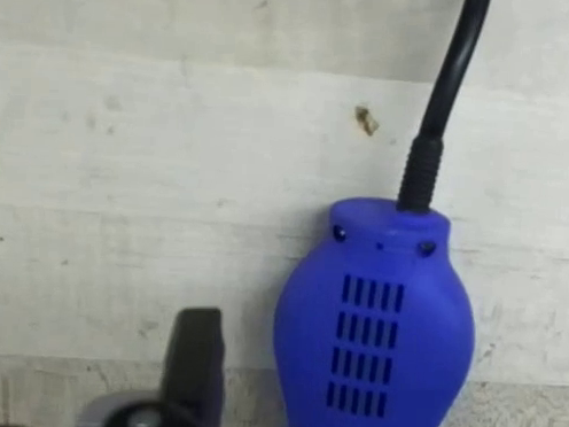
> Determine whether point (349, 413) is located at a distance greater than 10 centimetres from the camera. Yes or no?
yes
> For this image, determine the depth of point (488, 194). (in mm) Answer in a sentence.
From the lens, point (488, 194) is about 251 millimetres away.
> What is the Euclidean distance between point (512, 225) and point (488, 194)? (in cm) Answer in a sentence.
The actual distance between point (512, 225) and point (488, 194) is close to 1.3 centimetres.
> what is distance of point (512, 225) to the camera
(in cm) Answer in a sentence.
The depth of point (512, 225) is 25.4 centimetres.
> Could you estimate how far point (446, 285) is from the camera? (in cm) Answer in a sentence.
Point (446, 285) appears at a camera distance of 22.1 centimetres.
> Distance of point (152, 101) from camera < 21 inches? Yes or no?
yes
